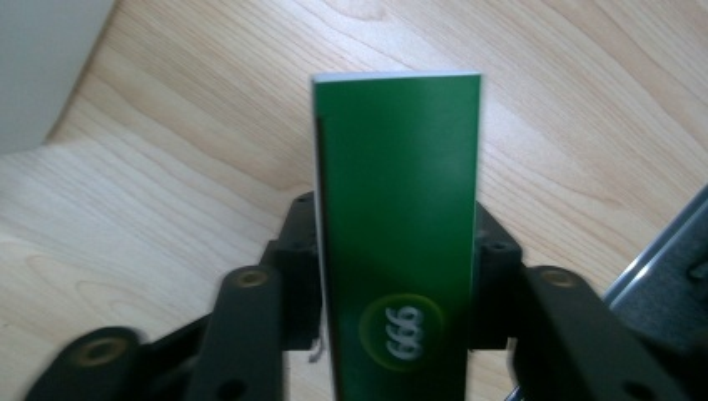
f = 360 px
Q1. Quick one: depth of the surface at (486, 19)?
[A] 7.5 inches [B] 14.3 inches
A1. A

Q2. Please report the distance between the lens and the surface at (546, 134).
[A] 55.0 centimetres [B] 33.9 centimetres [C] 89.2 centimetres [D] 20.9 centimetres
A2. D

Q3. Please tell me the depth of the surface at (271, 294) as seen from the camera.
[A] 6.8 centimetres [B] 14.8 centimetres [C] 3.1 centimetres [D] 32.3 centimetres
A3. A

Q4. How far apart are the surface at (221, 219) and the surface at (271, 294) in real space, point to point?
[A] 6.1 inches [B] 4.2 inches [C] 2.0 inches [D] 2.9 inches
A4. A

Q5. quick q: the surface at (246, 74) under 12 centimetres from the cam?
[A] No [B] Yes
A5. A

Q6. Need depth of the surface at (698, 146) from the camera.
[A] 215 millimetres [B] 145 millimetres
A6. A

